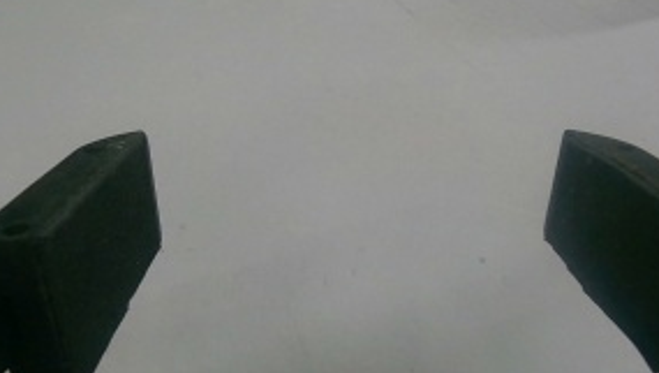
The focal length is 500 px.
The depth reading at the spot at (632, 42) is ten inches.
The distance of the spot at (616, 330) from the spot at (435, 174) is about three inches.
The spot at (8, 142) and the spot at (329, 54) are six inches apart.
